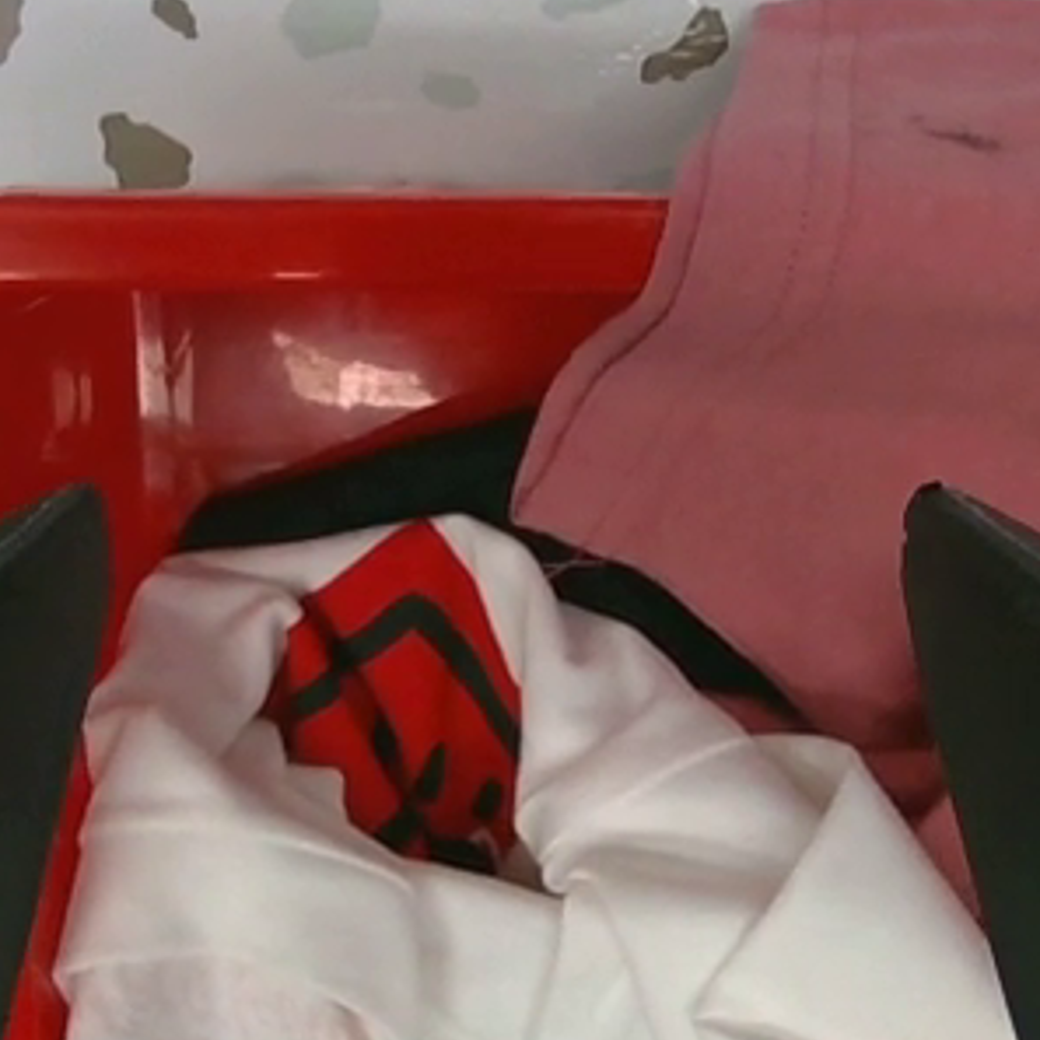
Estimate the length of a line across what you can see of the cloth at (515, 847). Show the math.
Physical size ≈ 14.8 cm
Endpoints: (85, 847), (915, 847)
Size in the image = 915 - 85 = 830 px
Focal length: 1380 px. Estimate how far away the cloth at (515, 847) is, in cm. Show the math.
Distance = focal length * physical size / size in the image = 1380 * 14.8 / 830 = 24.6 cm
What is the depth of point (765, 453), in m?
0.252
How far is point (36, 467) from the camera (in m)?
0.233
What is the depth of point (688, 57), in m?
0.272
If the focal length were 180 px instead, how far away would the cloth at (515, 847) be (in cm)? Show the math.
Distance = focal length * physical size / size in the image = 180 * 14.8 / 830 = 3.2 cm
